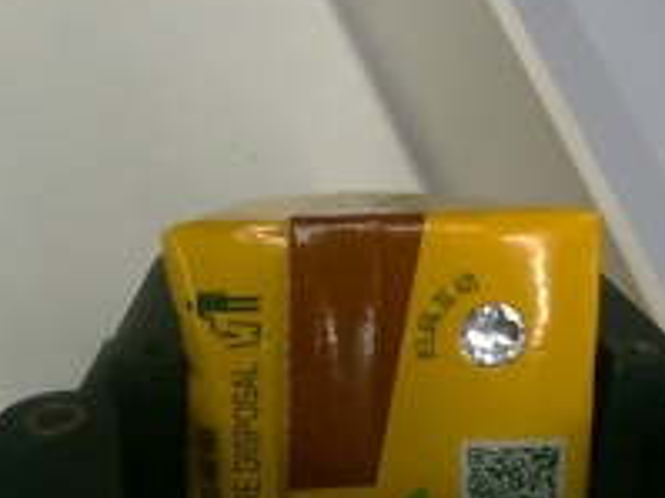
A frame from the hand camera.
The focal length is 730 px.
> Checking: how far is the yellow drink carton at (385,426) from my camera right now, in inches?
2.9 inches
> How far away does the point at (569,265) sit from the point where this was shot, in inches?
2.9 inches
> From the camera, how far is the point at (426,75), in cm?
25.0 centimeters
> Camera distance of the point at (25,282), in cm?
24.4 centimeters
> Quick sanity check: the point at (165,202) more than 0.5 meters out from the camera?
No
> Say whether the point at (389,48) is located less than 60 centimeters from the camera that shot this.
Yes
